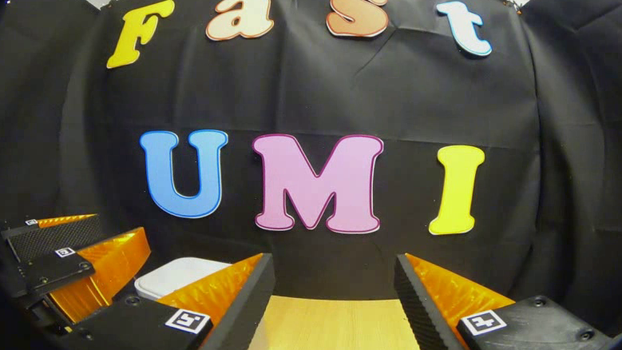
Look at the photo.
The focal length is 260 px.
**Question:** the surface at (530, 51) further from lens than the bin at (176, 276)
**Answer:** yes

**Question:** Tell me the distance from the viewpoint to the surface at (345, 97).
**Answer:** approximately 63.0 centimetres

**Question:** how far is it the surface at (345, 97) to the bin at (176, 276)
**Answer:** approximately 61.2 centimetres

